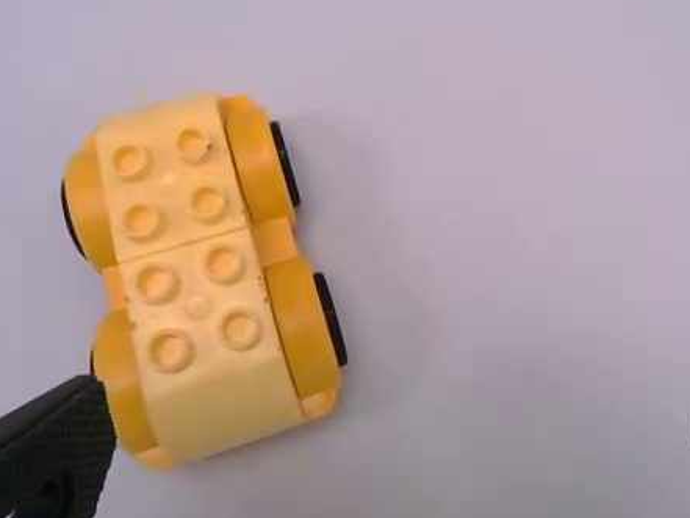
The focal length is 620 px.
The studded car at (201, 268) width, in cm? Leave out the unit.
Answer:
5.1
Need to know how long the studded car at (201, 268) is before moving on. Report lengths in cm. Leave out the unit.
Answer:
9.0
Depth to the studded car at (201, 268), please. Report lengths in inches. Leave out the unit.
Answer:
5.8
